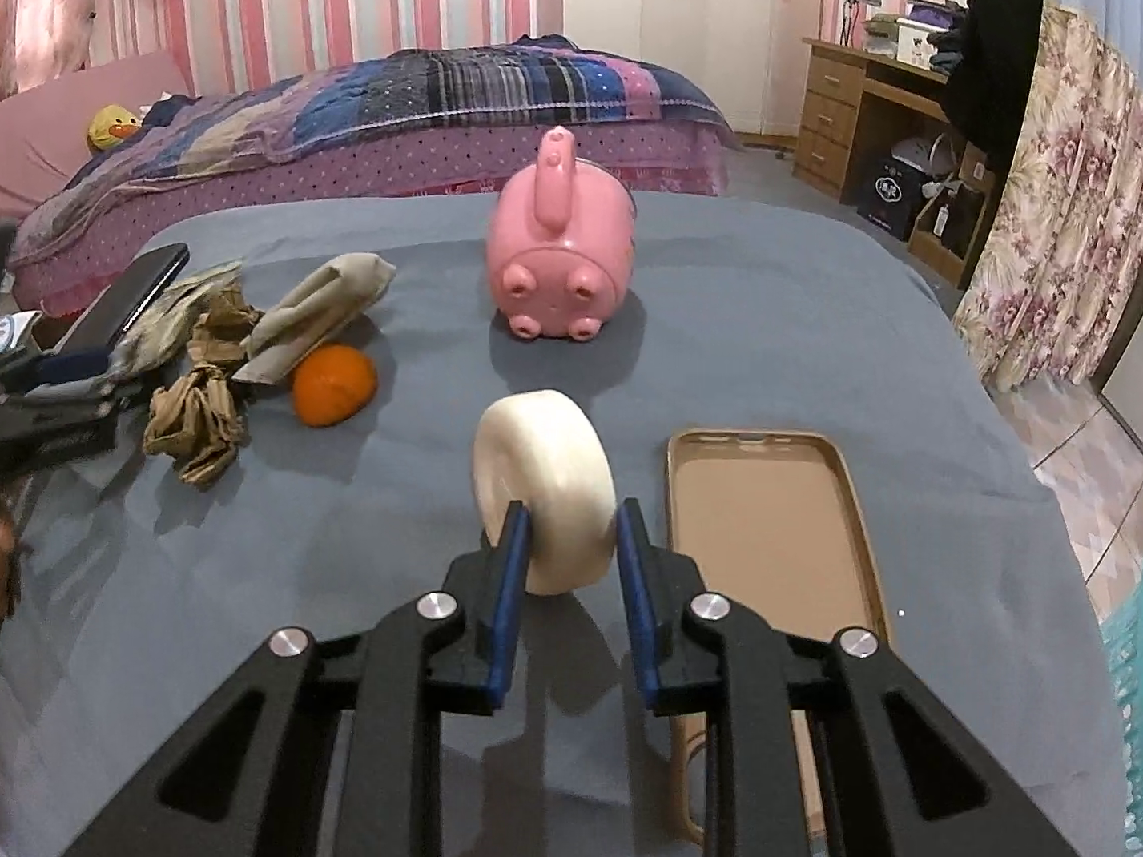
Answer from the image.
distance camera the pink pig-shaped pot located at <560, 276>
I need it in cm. Looks like 21.3 centimetres.
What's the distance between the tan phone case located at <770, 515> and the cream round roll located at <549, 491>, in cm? Close to 9.7 centimetres.
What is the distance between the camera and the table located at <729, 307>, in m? The camera is 0.266 metres from the table located at <729, 307>.
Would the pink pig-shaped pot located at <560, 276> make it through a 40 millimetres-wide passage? nope
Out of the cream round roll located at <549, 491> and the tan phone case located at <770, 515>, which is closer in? The cream round roll, by the look of it.
